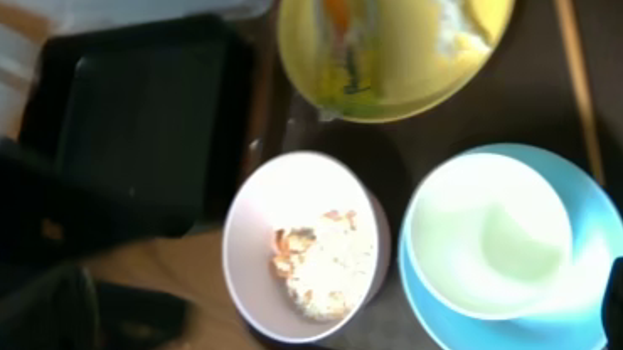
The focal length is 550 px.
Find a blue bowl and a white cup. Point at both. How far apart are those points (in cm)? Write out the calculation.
Blue bowl: at (536, 347), depth ≈ 28.9 cm
White cup: at (487, 228), depth ≈ 32.5 cm
Gap across the image ≈ 5.8 cm
Depth gap = 32.5 − 28.9 = 3.6 cm
Total distance = √(gap across the image² + depth gap²) = √(5.8² + 3.6²) = 6.8 cm
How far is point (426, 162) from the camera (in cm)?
36.8
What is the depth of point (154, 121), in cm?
51.1
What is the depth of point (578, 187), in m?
0.278
